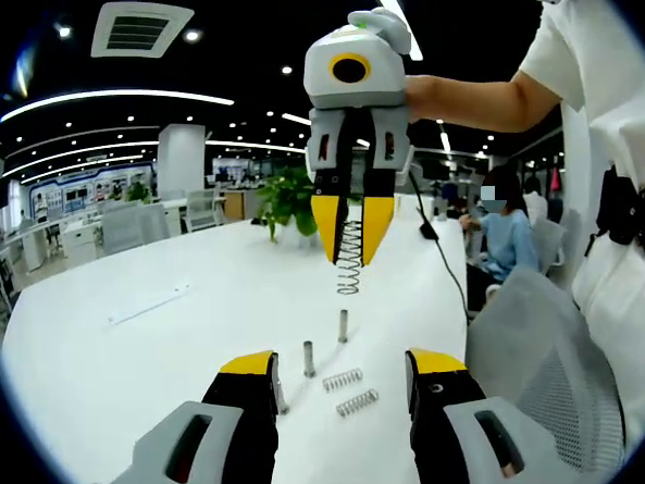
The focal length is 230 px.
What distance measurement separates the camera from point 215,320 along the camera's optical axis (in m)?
0.39

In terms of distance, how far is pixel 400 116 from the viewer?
156 millimetres

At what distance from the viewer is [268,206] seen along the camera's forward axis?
0.84 m

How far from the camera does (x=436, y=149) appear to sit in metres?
5.28

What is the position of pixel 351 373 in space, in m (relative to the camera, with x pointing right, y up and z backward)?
(0.038, -0.181, -0.277)

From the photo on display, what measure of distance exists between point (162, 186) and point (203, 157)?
1362 millimetres

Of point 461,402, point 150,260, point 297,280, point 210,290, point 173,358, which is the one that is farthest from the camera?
point 150,260

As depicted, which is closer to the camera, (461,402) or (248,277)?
(461,402)

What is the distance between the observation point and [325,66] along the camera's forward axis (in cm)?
12.6

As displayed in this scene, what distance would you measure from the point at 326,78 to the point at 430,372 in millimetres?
188

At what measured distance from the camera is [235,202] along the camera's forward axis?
4.67 m

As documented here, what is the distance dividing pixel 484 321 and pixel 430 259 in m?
0.43

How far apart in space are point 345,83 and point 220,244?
2.810 feet

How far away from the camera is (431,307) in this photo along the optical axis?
0.44 metres

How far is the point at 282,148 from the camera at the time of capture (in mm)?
6028

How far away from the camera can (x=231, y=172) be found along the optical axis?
5973 millimetres

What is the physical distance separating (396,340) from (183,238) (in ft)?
3.31

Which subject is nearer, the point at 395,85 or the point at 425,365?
the point at 425,365

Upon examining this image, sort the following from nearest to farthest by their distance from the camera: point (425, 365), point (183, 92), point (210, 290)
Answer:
point (425, 365)
point (210, 290)
point (183, 92)

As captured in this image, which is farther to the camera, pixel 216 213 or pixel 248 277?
pixel 216 213

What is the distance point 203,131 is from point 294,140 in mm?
2560

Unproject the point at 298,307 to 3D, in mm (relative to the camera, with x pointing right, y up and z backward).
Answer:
(-49, -132, -451)

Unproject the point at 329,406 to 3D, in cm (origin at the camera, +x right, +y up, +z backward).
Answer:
(0.5, -19.7, -22.5)
